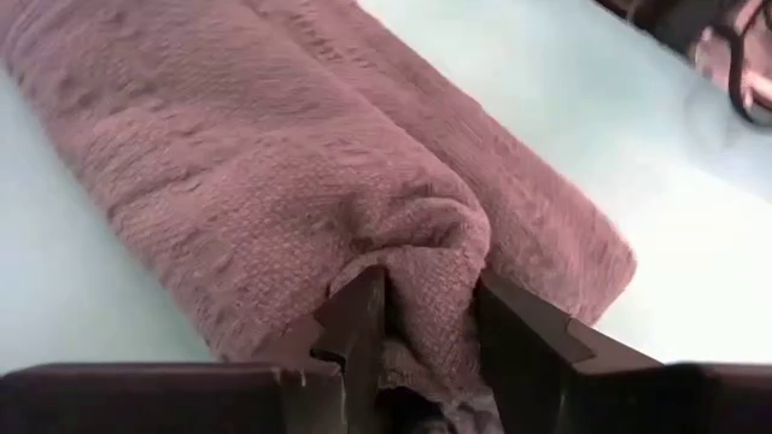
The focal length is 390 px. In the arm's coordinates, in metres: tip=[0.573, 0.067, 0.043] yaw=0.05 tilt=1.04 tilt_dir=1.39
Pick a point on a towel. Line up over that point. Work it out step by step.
Towel: pixel (421, 261)
Going straight down, the gripper lands at: (424, 283)
Gap right in the picture ≈ -0.007 m
Gap up in the picture ≈ -0.001 m
Picture right, in the arm's axes = (cos(yaw), sin(yaw)) = (cos(0.05), sin(0.05)) = (0.999, 0.050)
Picture up, in the arm's axes = (-sin(yaw), cos(yaw)) = (-0.050, 0.999)
Move = gap right × picture right + gap up × picture up = -0.007 × (0.999, 0.050) + (-0.001) × (-0.050, 0.999) = (-0.007, -0.001) m
Target = tip + move = (0.573, 0.067) + (-0.007, -0.001) = (0.566, 0.066) m
Distance to move = √((-0.007)² + (-0.001)²) = 0.007 m
Lined up before moving (within 0.02 m)? 0.007 < 0.02, so yes
